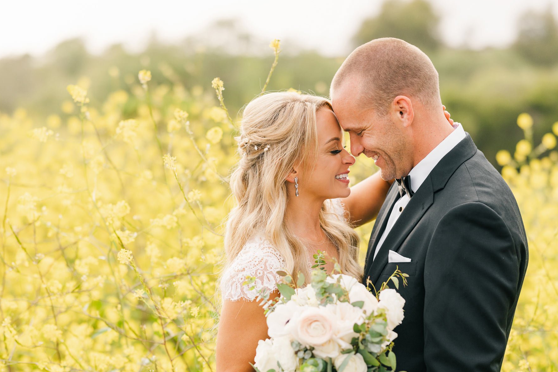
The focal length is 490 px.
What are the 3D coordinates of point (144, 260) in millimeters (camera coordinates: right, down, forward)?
(-1362, 757, 4938)

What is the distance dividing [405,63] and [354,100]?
0.26 metres

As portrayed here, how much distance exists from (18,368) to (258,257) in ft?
10.2

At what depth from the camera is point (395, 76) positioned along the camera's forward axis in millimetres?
2060

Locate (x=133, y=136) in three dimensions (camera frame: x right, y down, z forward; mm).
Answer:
(-891, -300, 2981)

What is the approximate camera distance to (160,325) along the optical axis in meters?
2.89

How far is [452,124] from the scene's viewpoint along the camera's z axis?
223 cm

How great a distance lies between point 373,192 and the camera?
9.60 ft

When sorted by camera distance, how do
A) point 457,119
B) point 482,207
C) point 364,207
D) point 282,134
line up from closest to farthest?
1. point 482,207
2. point 282,134
3. point 364,207
4. point 457,119

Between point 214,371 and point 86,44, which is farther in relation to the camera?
point 86,44

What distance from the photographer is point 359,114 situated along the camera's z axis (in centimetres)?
213

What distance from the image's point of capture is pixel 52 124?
6662mm

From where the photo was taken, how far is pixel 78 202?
3.29m

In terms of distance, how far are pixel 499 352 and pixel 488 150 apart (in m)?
9.43

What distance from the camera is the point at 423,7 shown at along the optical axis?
42.9ft

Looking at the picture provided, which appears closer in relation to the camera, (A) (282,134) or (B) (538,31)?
(A) (282,134)

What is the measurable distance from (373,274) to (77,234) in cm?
325

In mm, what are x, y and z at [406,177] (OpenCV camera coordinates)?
(560, -37, 2138)

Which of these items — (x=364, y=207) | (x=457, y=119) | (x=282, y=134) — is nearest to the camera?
(x=282, y=134)

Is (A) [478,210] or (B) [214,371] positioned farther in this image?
(B) [214,371]

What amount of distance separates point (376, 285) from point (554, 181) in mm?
3946

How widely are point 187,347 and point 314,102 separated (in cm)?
141

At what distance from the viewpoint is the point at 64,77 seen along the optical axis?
1151cm
